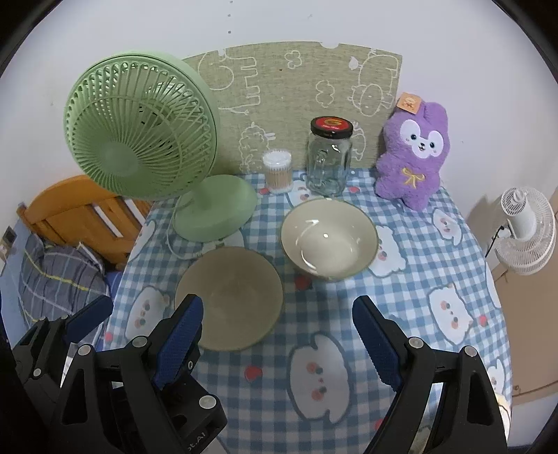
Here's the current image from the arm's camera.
Vertical direction in the photo, the purple plush toy to the smaller bowl seen at (330, 240): down.
Vertical direction of the green fan from the smaller bowl seen at (330, 240) in the frame: up
Horizontally in the image, the smaller bowl seen at (330, 240) is, relative to the green fan, to the right.
Horizontal move in the image needed to bring the smaller bowl seen at (330, 240) to the purple plush toy: right.
